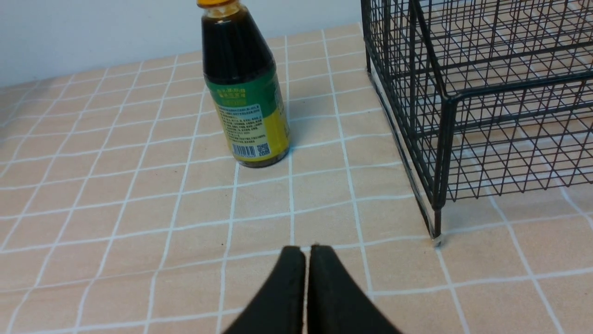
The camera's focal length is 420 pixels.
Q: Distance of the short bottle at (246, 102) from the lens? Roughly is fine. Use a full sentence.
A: From the viewpoint of this photo, the short bottle at (246, 102) is 12 inches away.
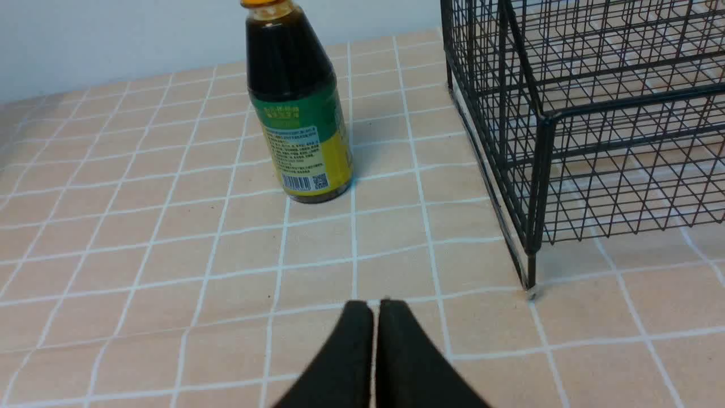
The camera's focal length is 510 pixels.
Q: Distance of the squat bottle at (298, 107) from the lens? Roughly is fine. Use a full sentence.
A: From the viewpoint of this photo, the squat bottle at (298, 107) is 12 inches away.
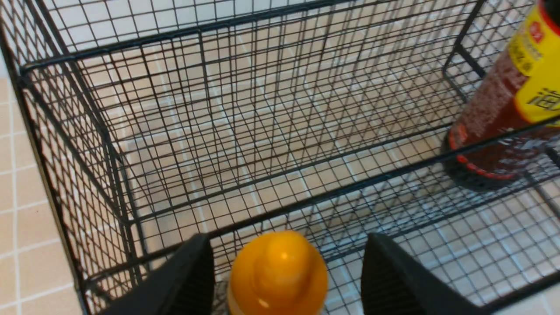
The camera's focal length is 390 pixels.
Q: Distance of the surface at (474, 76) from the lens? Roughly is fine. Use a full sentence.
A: From the viewpoint of this photo, the surface at (474, 76) is 18 inches away.
